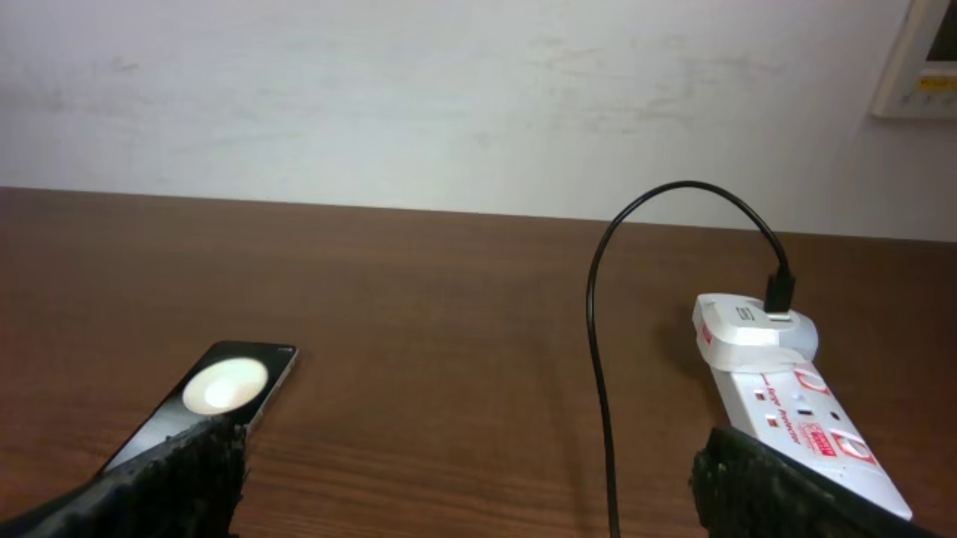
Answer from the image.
Project the fingertip-to-phone vector onto the approach axis: how long is it? Use cm. Just the number.
21.3
In image terms, is the phone left of the end effector?
Yes
